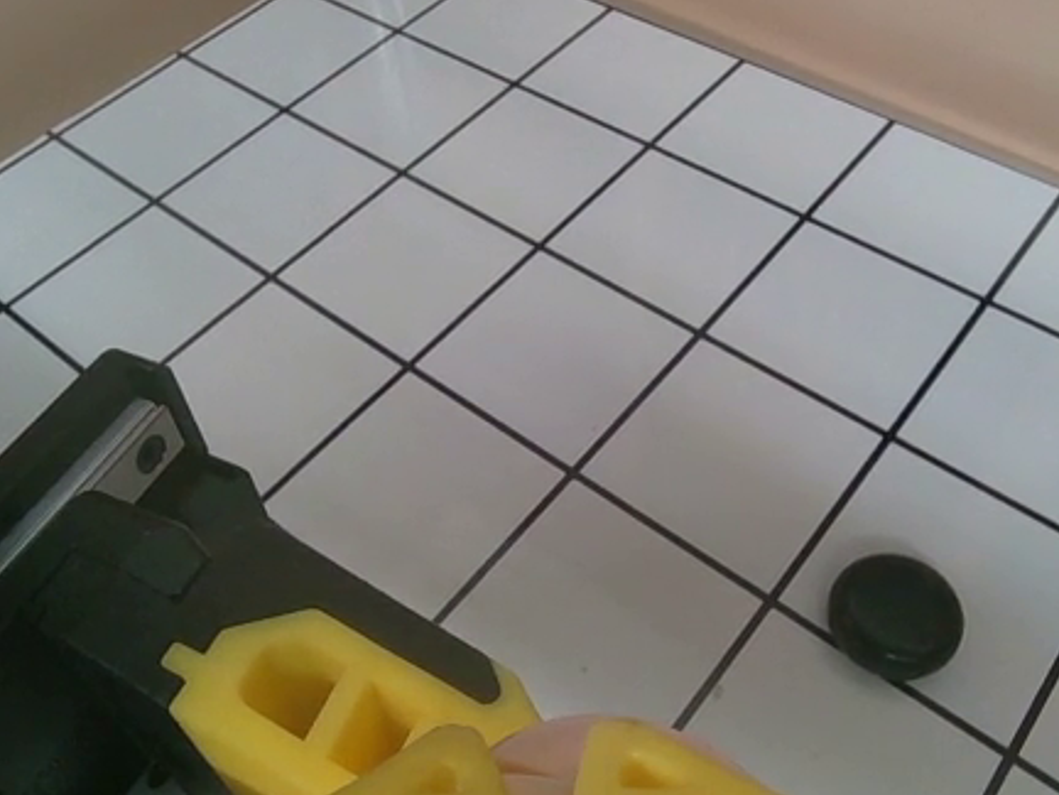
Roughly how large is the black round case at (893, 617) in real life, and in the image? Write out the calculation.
Actual span ≈ 4.7 cm
Edges: (861, 666), (928, 566)
Span in pixels = √((928 - 861)² + (666 - 566)²) = 120 px
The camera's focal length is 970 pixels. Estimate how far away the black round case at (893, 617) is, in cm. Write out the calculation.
Distance = focal length × actual span / span in pixels = 970 × 4.7 / 120 = 38.0 cm
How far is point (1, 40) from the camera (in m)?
0.599
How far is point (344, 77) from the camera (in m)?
0.605
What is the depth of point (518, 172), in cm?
54.3
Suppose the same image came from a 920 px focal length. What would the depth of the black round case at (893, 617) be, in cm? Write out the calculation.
Distance = focal length × actual span / span in pixels = 920 × 4.7 / 120 = 36.0 cm
